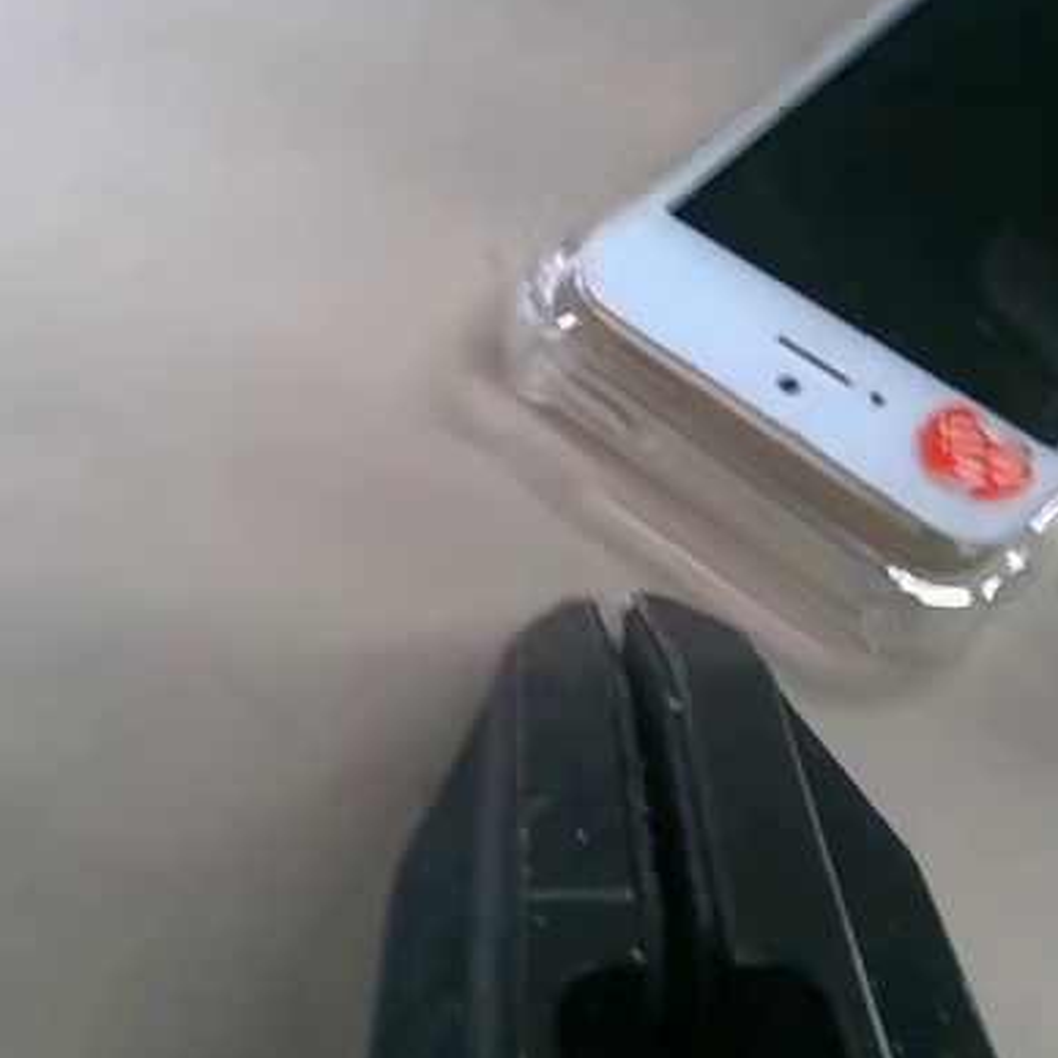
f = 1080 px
**Question:** Checking: how far is the small red sticker located at (974, 455) from my camera right now (centimetres)? No need to be exact. Just the number.
**Answer:** 10

**Question:** Find the true width of the small red sticker located at (974, 455). (Unit: centimetres) No need to be exact. Just the number.
**Answer:** 1

